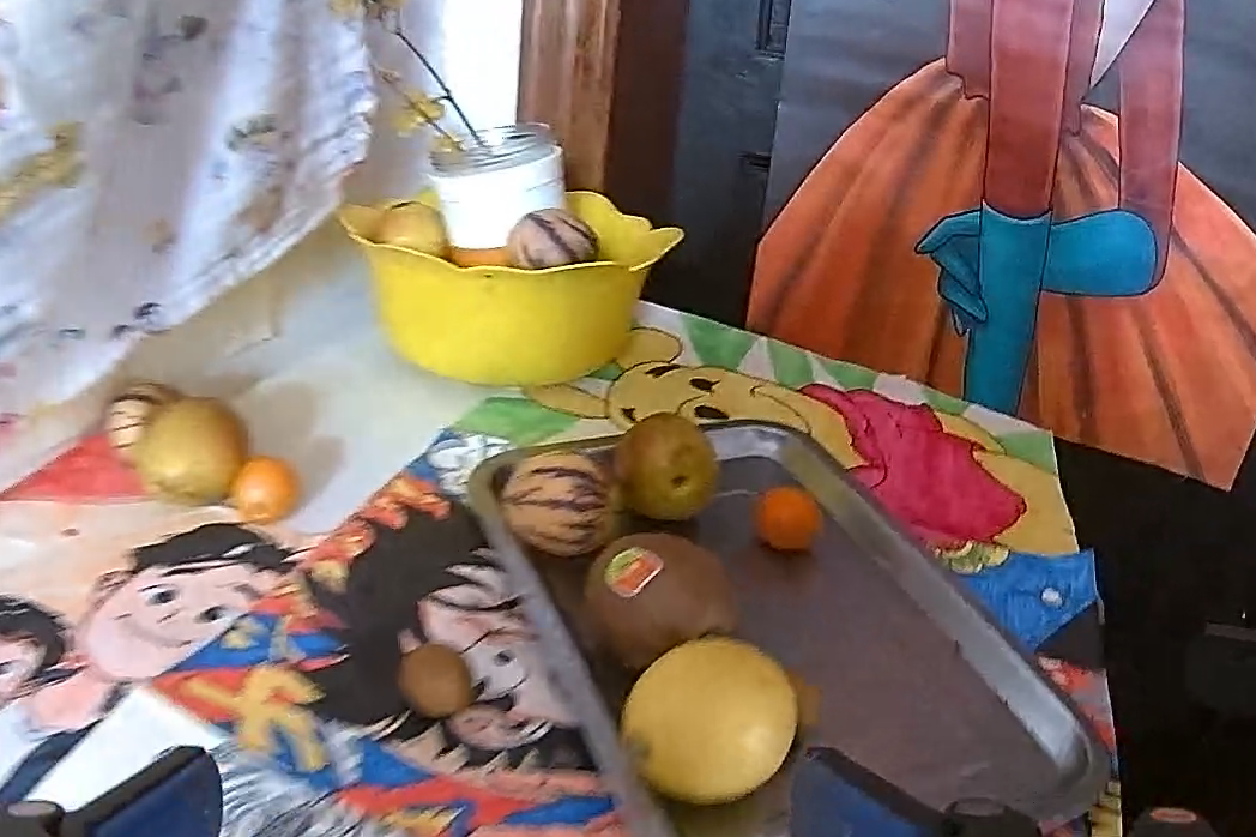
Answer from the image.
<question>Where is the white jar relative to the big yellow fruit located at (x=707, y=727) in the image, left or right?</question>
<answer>left</answer>
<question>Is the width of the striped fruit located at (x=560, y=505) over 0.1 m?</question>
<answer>no</answer>
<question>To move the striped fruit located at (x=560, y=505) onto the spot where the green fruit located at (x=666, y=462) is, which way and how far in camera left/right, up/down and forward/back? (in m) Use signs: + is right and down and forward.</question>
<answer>+0.052, -0.021, +0.020</answer>
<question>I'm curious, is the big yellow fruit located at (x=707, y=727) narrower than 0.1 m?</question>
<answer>yes</answer>
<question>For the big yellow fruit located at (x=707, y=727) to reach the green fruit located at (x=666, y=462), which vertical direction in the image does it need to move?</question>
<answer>up</answer>
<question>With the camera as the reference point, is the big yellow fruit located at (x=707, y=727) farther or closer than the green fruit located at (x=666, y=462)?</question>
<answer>closer</answer>
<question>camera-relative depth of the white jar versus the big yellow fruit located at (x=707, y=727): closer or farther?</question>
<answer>farther</answer>
